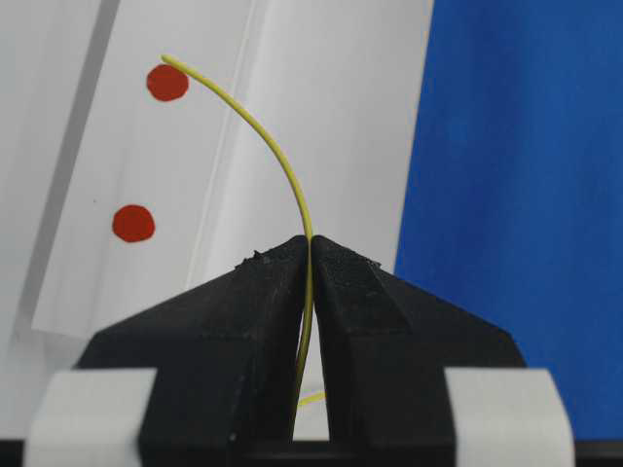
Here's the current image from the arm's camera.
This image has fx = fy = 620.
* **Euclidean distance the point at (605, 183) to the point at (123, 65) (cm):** 22.9
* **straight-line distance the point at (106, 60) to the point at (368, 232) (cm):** 13.4
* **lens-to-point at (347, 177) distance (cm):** 28.2
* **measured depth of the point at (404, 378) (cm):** 7.0
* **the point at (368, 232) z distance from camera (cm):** 27.9
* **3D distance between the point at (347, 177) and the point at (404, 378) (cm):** 21.6
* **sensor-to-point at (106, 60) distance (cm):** 25.6
